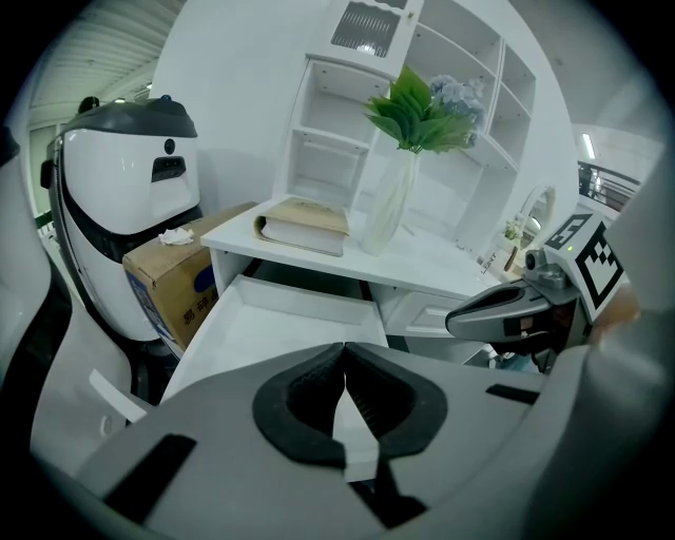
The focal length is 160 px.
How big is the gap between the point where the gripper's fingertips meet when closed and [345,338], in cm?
27.9

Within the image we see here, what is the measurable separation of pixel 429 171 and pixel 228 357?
1.076 meters

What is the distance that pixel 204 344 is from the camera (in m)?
0.203

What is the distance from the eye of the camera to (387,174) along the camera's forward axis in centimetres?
25.9

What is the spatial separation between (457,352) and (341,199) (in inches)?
37.53

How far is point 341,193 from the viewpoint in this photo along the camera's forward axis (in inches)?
28.89

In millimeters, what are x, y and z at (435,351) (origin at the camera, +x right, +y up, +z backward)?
(512, -448, -722)

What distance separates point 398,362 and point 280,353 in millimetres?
294

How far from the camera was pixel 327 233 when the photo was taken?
0.853 ft

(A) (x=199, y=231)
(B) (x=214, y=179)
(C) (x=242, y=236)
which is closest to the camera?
(C) (x=242, y=236)

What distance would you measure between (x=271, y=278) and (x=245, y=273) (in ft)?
0.249

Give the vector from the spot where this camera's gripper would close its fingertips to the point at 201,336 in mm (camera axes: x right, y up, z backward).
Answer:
(-231, -59, -90)

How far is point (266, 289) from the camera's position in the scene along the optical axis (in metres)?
0.342

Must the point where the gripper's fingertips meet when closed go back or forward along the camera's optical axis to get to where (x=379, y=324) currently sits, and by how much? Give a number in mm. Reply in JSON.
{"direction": "forward", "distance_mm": 223}

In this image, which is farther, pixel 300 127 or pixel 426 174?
pixel 426 174

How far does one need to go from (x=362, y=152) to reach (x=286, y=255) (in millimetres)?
550

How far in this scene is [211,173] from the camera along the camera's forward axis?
2.039 ft

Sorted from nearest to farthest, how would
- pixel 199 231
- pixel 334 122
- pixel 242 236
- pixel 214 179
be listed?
pixel 242 236
pixel 199 231
pixel 334 122
pixel 214 179

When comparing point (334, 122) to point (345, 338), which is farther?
point (334, 122)

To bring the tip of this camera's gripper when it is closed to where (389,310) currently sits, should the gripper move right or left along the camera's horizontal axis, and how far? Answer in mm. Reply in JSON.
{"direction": "right", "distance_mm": 107}

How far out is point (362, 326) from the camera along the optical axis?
390 millimetres

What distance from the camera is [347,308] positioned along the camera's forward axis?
0.374m

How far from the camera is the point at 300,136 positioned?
0.484 m

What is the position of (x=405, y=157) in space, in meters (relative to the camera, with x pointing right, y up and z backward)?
(0.114, 0.192, -0.232)

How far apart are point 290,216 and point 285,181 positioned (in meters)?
0.360

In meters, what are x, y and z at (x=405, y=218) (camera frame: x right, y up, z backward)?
(0.370, 0.277, -0.835)
